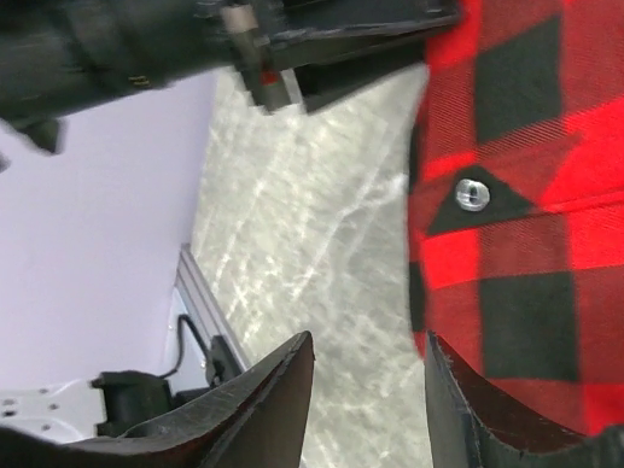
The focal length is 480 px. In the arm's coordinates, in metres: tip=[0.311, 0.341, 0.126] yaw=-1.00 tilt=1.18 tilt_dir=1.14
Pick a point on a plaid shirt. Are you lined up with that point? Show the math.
Plaid shirt: pixel (598, 291)
Going straight down, the gripper lands at: (483, 335)
Gap right in the picture ≈ 0.045 m
Gap up in the picture ≈ 0.018 m
Picture right, in the arm's axes = (cos(yaw), sin(yaw)) = (cos(-1.00), sin(-1.00)) = (0.540, -0.841)
Picture up, in the arm's axes = (-sin(yaw), cos(yaw)) = (0.841, 0.540)
Move = gap right * picture right + gap up * picture up = 0.045 * (0.540, -0.841) + 0.018 * (0.841, 0.540) = (0.039, -0.028) m
Goal = tip + move = (0.311, 0.341) + (0.039, -0.028) = (0.350, 0.313) m
Distance to move = sqrt(0.039^2 + (-0.028)^2) = 0.048 m
Lined up (within 0.02 m)? 0.048 >= 0.02, so no
